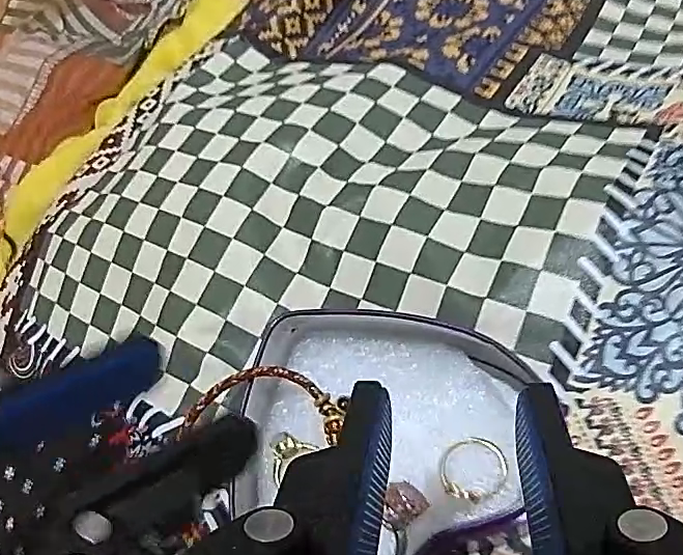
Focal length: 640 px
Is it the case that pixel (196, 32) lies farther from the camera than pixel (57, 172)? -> yes
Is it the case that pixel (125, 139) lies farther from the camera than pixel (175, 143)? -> yes
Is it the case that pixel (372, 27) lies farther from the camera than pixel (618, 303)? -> yes
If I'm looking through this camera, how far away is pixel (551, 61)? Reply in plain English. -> Somewhere near 30.0cm.
